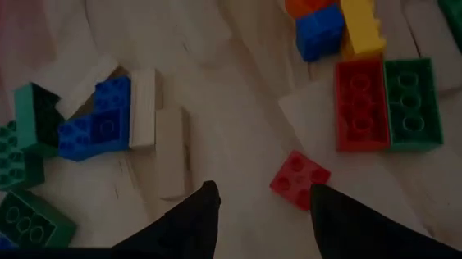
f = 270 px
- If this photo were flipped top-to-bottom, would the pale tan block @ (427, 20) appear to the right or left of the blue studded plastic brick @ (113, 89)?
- right
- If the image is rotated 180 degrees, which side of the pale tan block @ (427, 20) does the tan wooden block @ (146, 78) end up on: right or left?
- right
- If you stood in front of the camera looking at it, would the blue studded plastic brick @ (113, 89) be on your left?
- no
